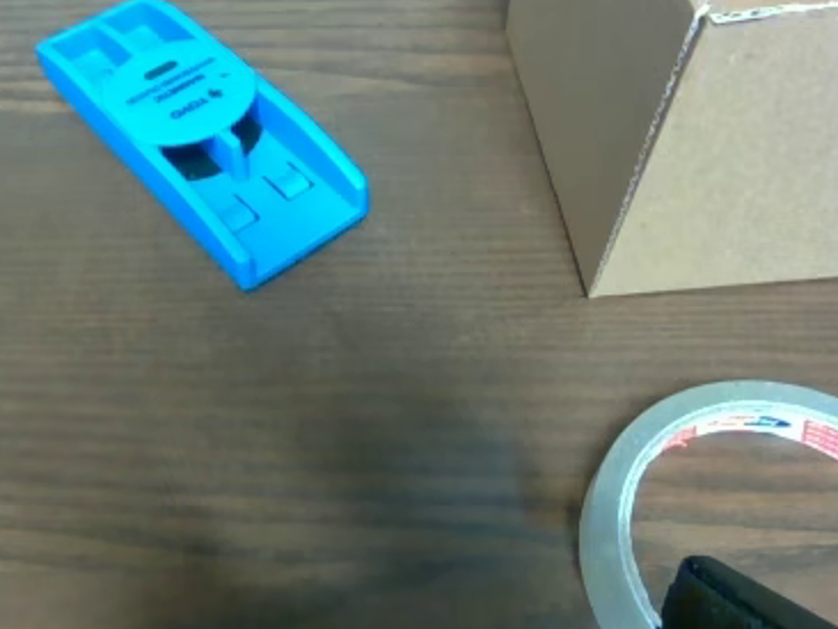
The cardboard seen at (779,94) is on the left or the right of the end effector?
Answer:
right
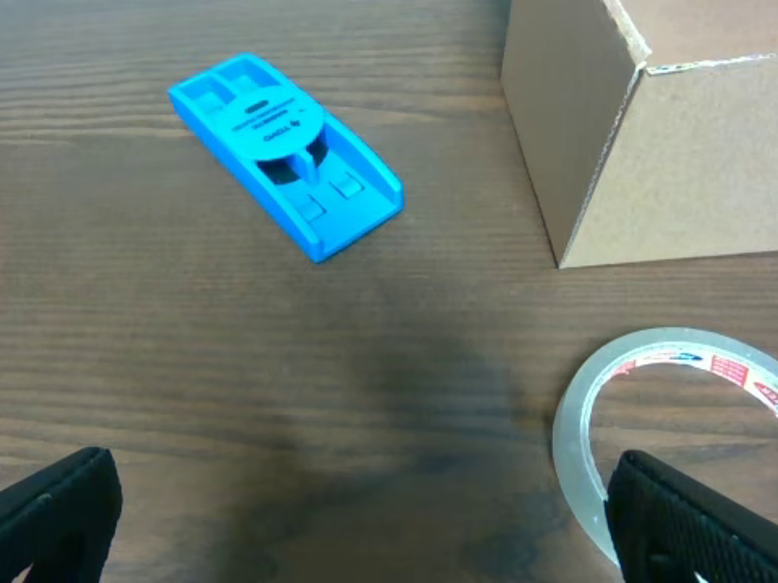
The cardboard seen at (696,127) is on the left or the right of the end effector?
Answer:
right
